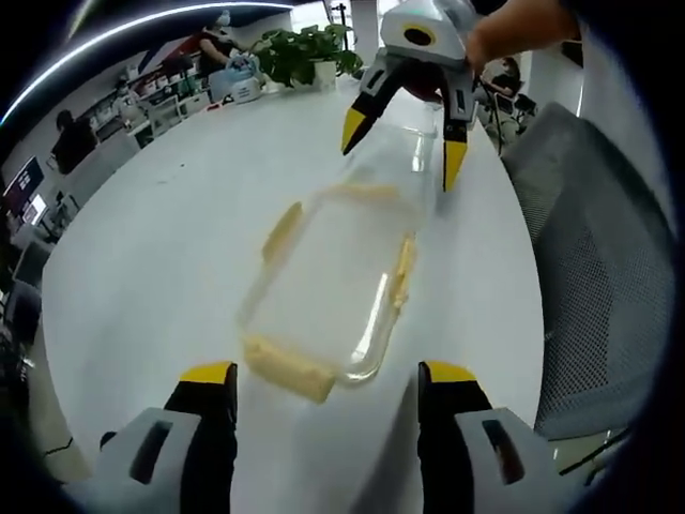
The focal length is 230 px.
Query: How far from the camera would you say the white worktop at x=162, y=245 is?
Result: 222 millimeters
Query: Which one is closer up, the spot at x=249, y=251 or the spot at x=325, y=353?
Result: The spot at x=325, y=353
Query: Pick the farther one: the spot at x=363, y=426 or the spot at x=282, y=225.
Result: The spot at x=282, y=225
Query: Between the spot at x=508, y=176 and the spot at x=454, y=299, which is at greater depth?
Result: The spot at x=508, y=176
Query: Please estimate how far the white worktop at x=162, y=245 lies from the spot at x=454, y=299.
Result: 322 millimeters
Query: How far does the spot at x=489, y=167 lie from the point of view of this shot?
Result: 283 millimeters
Query: I'm wondering how far the spot at x=325, y=353 is from the spot at x=508, y=176.
Result: 407 millimeters
